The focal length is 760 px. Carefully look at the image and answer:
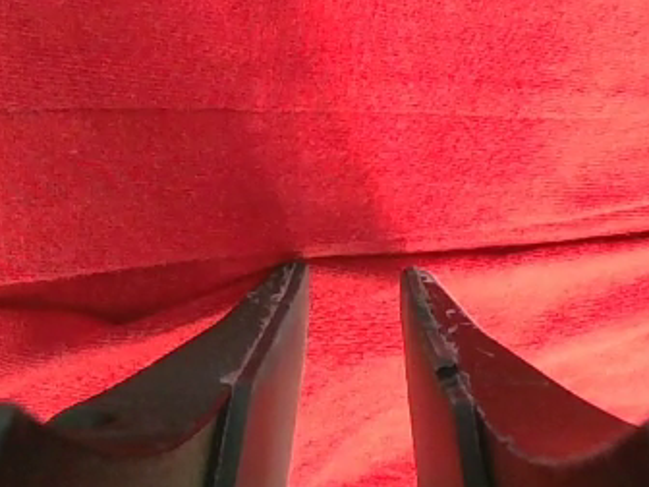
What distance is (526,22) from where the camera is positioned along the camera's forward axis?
0.13m

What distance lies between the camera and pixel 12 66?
109mm

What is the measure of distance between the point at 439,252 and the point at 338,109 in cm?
4.5

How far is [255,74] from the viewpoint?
12.2 centimetres

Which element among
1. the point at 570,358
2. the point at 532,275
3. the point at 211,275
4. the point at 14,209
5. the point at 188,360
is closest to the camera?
the point at 188,360

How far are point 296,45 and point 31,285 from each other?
0.204 feet

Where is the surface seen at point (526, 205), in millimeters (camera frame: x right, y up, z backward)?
(42, 8, -155)

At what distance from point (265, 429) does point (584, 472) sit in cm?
6.4

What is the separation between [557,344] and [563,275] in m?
0.02

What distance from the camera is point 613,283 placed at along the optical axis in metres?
0.18

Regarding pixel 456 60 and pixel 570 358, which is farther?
pixel 570 358

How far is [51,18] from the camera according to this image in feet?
0.35

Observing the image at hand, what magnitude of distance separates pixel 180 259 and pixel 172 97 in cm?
3.3

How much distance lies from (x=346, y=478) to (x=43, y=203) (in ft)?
0.36

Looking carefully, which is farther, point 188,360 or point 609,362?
point 609,362

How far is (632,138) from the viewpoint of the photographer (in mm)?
155

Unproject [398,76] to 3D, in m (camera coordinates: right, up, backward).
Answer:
(0.013, 0.029, -0.129)

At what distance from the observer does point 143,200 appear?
0.13 m

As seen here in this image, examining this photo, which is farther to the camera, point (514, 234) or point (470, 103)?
point (514, 234)

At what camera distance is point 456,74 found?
132 millimetres

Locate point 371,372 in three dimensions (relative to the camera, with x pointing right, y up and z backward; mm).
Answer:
(11, -29, -172)

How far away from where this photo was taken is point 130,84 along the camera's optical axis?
0.12 m

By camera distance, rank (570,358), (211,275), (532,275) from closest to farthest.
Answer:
1. (211,275)
2. (532,275)
3. (570,358)
